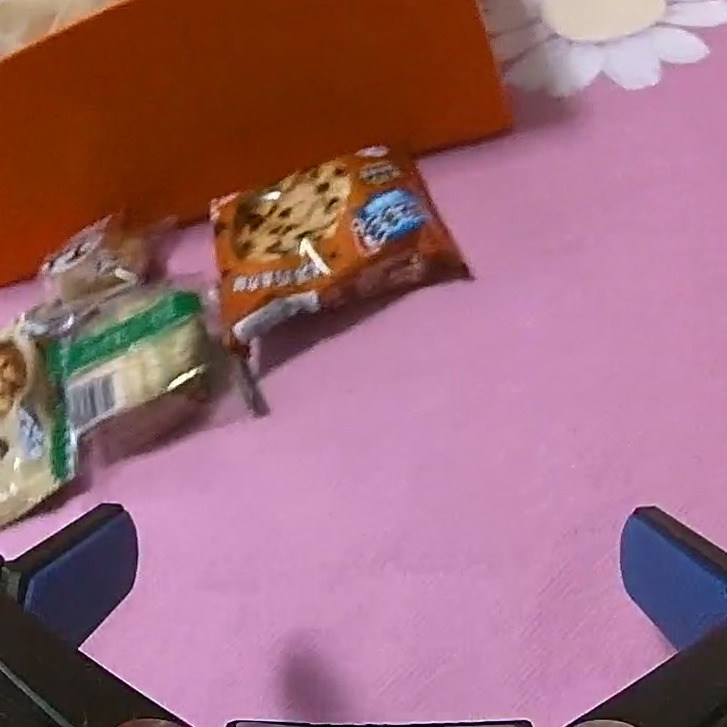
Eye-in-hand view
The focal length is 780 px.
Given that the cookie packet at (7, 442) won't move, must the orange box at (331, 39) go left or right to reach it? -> left
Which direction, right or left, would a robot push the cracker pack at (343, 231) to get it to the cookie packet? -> left
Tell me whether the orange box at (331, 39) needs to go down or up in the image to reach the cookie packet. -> down
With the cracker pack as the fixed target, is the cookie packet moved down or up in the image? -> up
